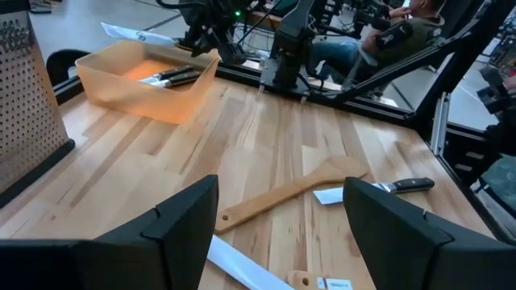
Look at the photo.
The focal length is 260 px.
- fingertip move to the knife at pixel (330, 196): Right: 10 cm, down: 15 cm and forward: 25 cm
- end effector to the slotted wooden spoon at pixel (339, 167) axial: 33 cm
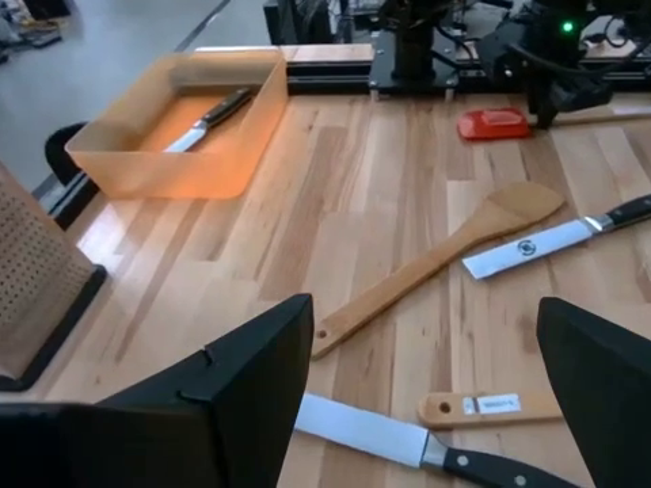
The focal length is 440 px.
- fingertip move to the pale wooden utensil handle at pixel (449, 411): Right: 3 cm, down: 16 cm and forward: 16 cm
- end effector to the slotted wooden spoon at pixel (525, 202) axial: 36 cm
